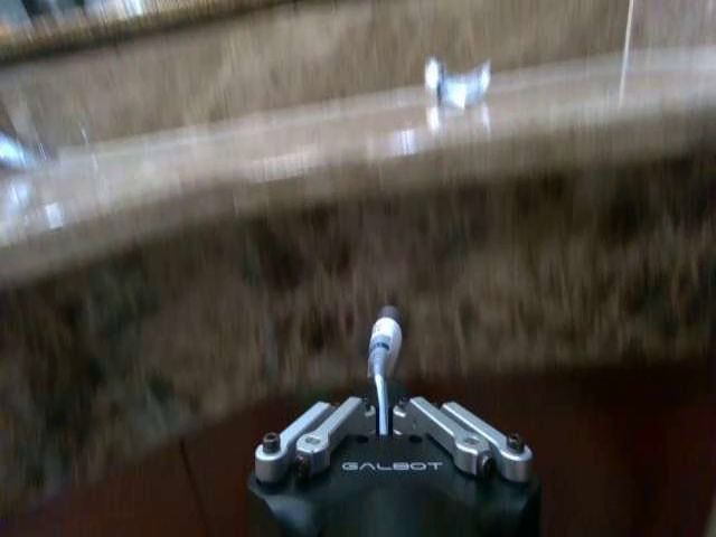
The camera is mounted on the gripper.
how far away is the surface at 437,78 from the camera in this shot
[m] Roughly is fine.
0.58
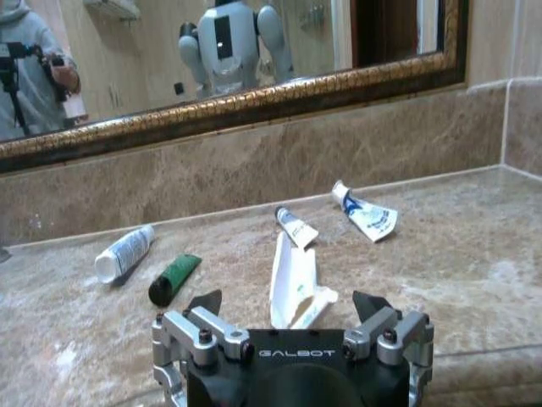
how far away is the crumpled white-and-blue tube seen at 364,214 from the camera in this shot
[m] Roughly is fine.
0.44
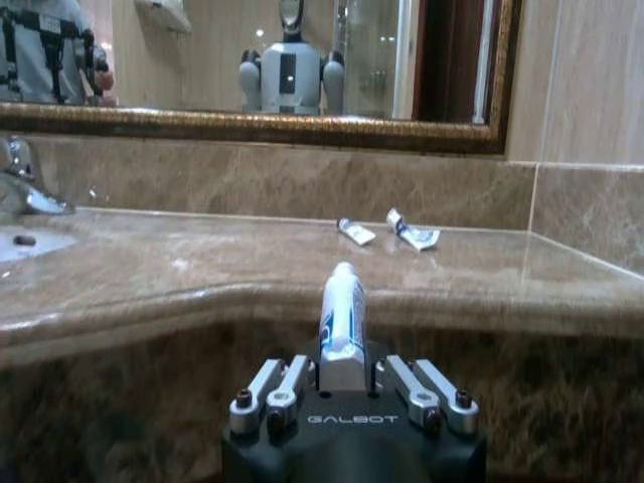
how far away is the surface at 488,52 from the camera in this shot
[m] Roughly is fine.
0.70
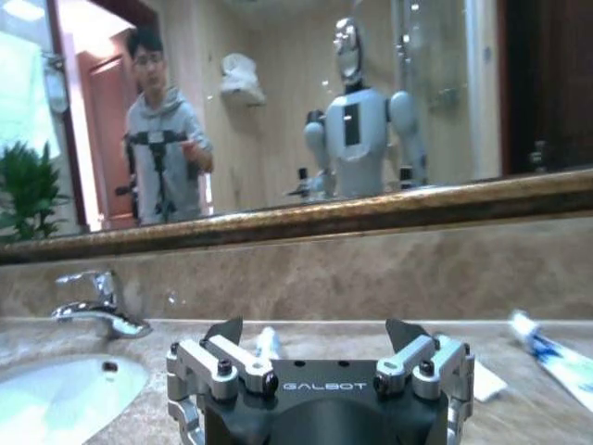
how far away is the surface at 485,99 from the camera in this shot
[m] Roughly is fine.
1.87
